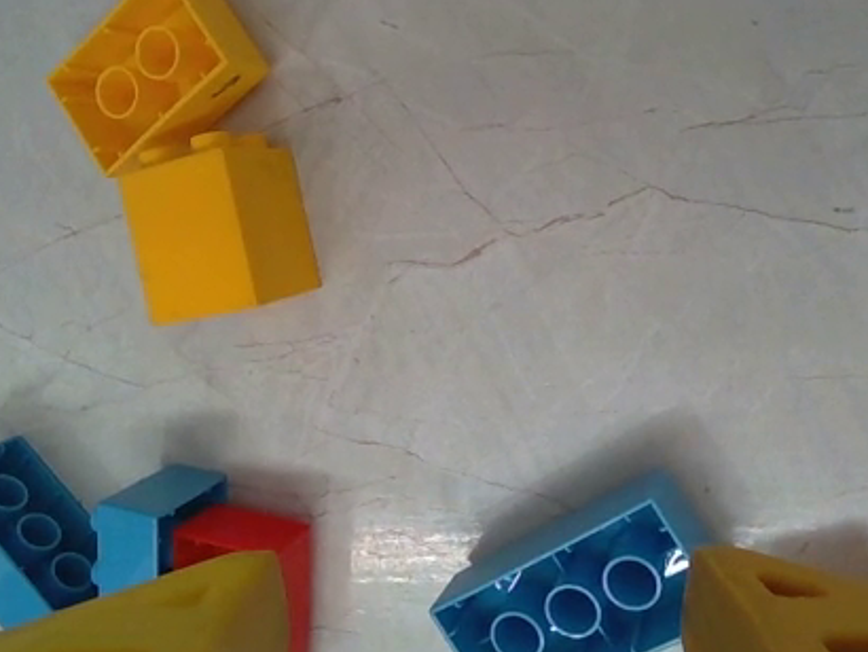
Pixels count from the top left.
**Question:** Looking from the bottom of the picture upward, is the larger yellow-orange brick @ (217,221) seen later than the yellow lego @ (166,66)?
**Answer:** No.

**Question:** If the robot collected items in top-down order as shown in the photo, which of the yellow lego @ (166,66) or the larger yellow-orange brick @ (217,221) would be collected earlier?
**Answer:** The yellow lego.

